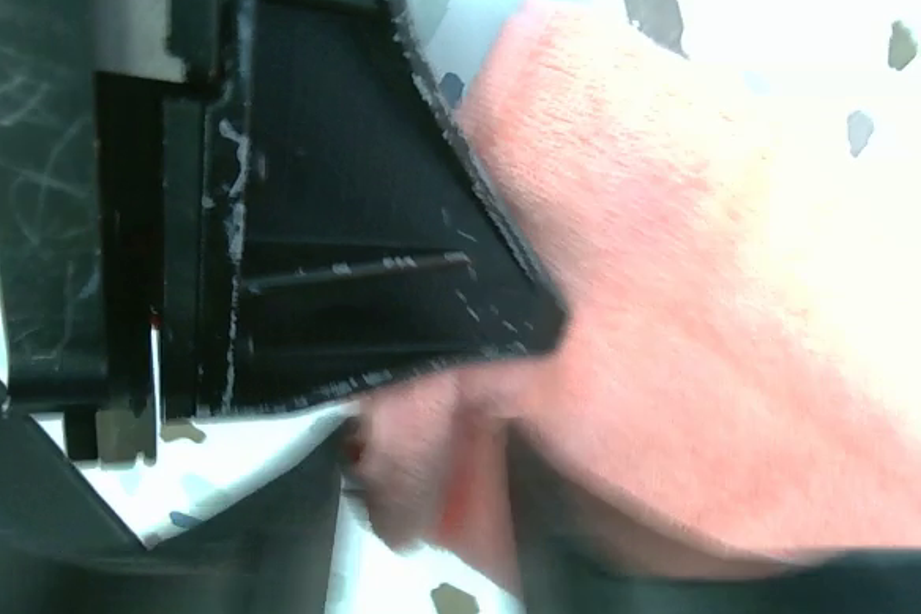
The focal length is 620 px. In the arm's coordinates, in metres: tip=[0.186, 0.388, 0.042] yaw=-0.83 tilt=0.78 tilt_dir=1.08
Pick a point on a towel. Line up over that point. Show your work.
Towel: pixel (729, 387)
Where the gripper would land: (423, 433)
Offset right in the image ≈ 0.068 m
Offset up in the image ≈ 0.014 m
Image right, in the arm's axes = (cos(yaw), sin(yaw)) = (cos(-0.83), sin(-0.83)) = (0.675, -0.738)
Image up, in the arm's axes = (-sin(yaw), cos(yaw)) = (0.738, 0.675)
Move = offset right × image right + offset up × image up = 0.068 × (0.675, -0.738) + 0.014 × (0.738, 0.675) = (0.056, -0.041) m
Goal = tip + move = (0.186, 0.388) + (0.056, -0.041) = (0.242, 0.347) m
Distance to move = √(0.056² + (-0.041)²) = 0.069 m
Lined up before the move (within 0.02 m)? 0.069 ≥ 0.02, so no
